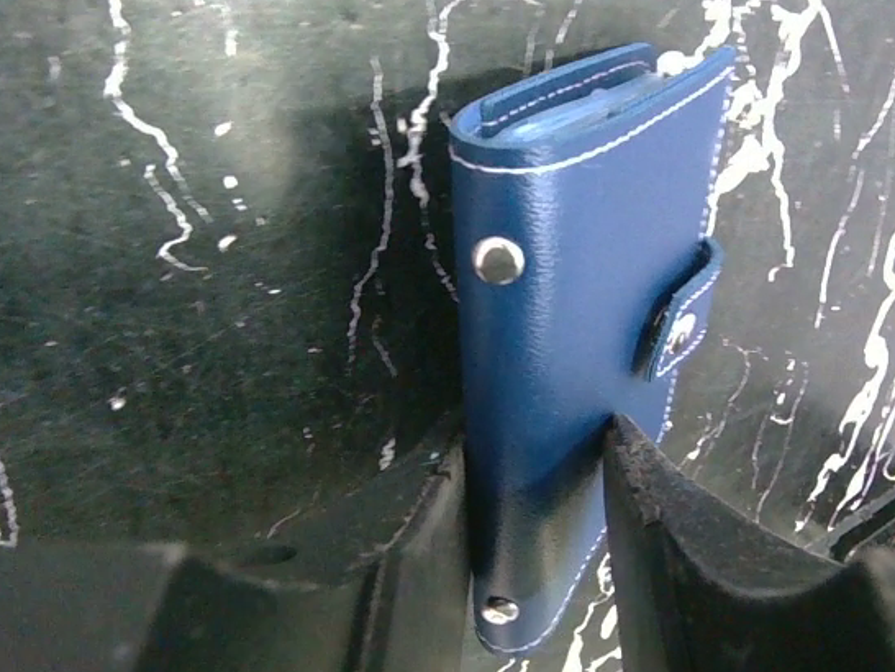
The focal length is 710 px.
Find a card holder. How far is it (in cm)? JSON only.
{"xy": [589, 261], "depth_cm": 10.6}
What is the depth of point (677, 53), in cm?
14.7
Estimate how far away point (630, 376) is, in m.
0.137
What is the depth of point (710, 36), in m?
0.151
